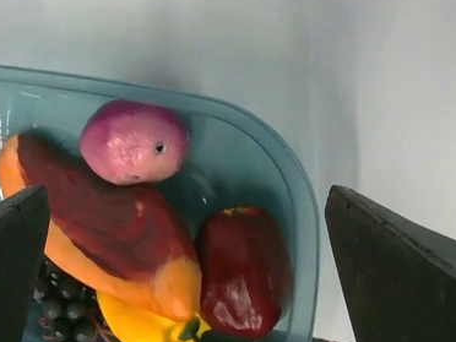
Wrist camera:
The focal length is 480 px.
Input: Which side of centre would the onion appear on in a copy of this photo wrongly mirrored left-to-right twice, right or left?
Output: Left.
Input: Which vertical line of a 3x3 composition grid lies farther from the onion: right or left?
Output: Right.
